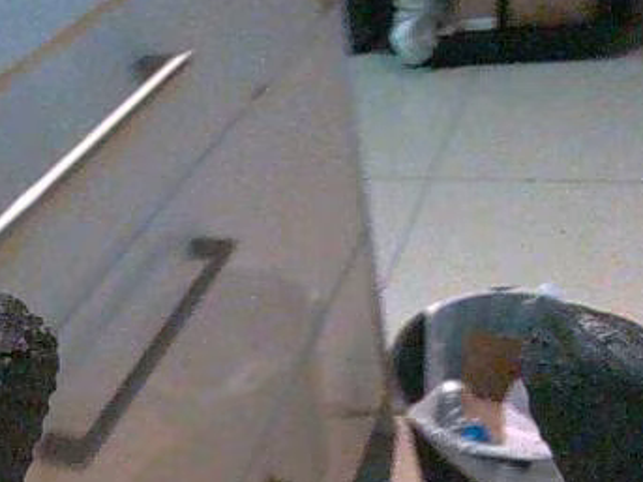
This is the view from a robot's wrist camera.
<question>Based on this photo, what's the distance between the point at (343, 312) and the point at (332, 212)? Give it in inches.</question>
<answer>They're about 4.7 in apart.</answer>
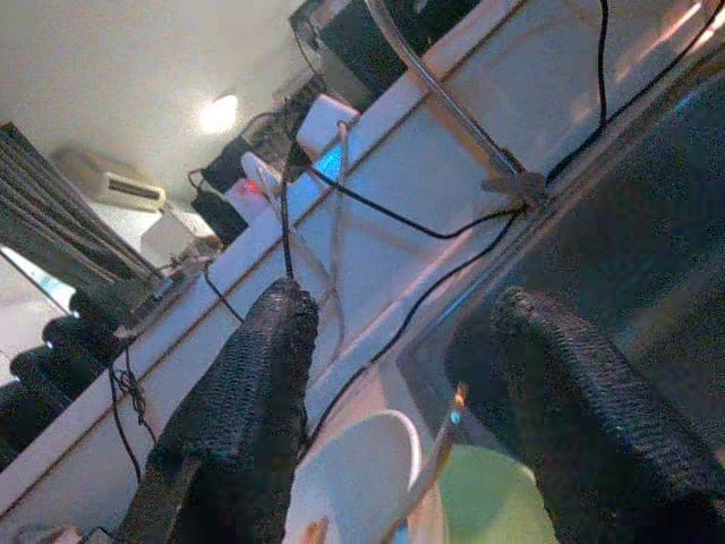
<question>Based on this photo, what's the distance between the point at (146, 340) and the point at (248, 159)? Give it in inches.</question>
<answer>They're about 10.2 in apart.</answer>
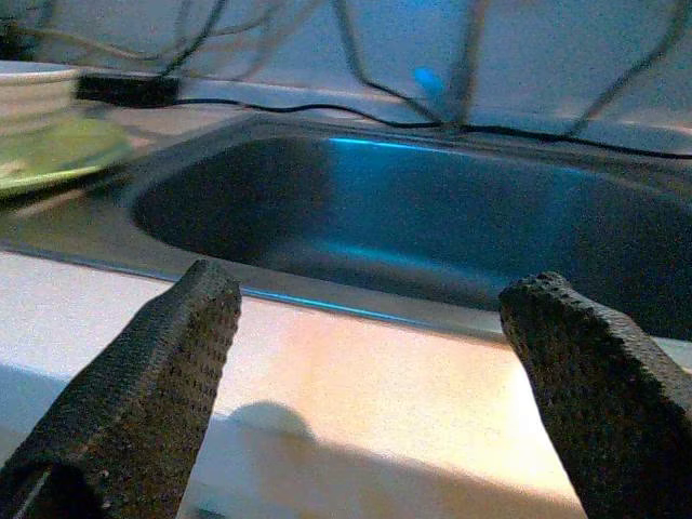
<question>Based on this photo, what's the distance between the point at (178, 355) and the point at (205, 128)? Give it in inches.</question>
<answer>They're about 19.7 in apart.</answer>
